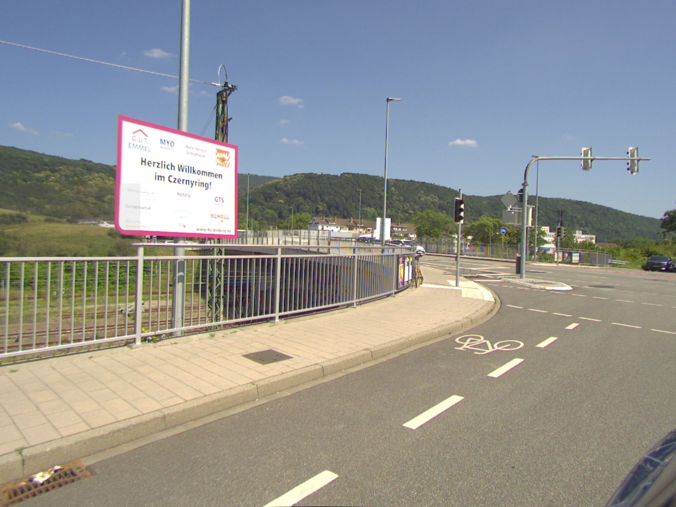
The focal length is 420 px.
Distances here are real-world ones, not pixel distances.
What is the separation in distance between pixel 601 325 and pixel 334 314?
5.22 meters

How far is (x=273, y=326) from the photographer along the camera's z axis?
43571mm

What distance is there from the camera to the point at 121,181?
17.6ft

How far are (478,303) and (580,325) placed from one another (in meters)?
2.43

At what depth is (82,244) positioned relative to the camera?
4.88 metres

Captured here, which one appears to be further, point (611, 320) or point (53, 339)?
point (53, 339)

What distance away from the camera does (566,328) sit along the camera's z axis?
26.3 feet

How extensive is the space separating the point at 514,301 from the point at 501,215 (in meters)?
7.54

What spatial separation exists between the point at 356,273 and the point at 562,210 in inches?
1278

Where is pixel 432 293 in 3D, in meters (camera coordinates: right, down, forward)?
(2.74, 1.11, 12.41)

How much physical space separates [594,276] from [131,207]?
2128 centimetres

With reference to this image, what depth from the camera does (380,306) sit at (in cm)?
937

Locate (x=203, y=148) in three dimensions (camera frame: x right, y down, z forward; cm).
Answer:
(-207, -157, 637)

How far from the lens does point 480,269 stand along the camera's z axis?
79.0 ft

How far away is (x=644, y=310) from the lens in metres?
10.4

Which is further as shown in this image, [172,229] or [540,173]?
[540,173]

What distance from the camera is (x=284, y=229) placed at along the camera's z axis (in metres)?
40.5

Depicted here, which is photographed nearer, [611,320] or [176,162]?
[176,162]

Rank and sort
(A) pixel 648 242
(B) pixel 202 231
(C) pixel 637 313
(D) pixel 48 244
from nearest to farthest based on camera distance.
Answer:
(D) pixel 48 244
(B) pixel 202 231
(C) pixel 637 313
(A) pixel 648 242

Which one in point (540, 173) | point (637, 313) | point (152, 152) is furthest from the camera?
point (540, 173)

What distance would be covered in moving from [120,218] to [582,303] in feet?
37.1

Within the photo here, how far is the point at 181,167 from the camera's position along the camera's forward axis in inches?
239

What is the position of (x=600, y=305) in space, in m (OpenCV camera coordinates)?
(6.68, 1.28, 11.02)
